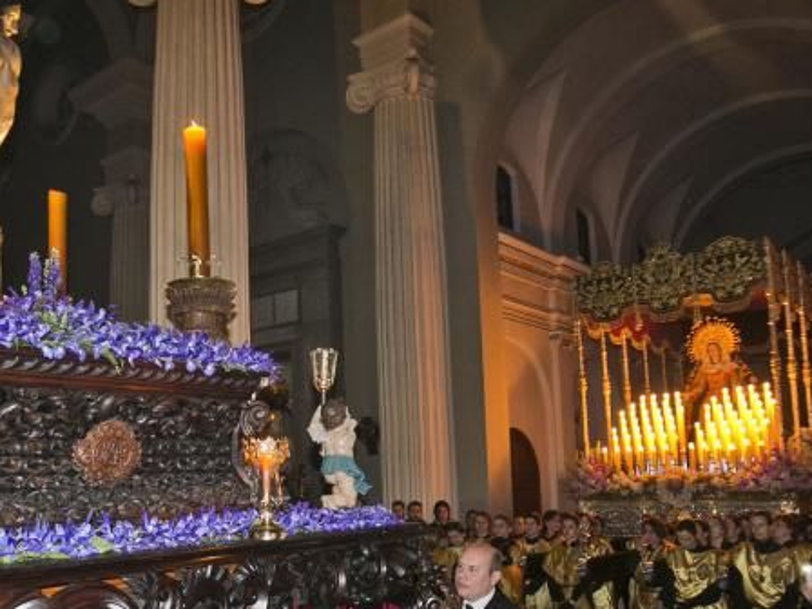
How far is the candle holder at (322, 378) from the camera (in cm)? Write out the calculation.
Edge pixels: (321, 346), (326, 399)
Actual size: about 28.6 cm
Size in pixels = sqrt((326 - 321)^2 + (399 - 346)^2) = 53 px
Focal length: about 770 px
Depth = focal length * actual size / size in pixels = 770 * 28.6 / 53 = 415.5 cm
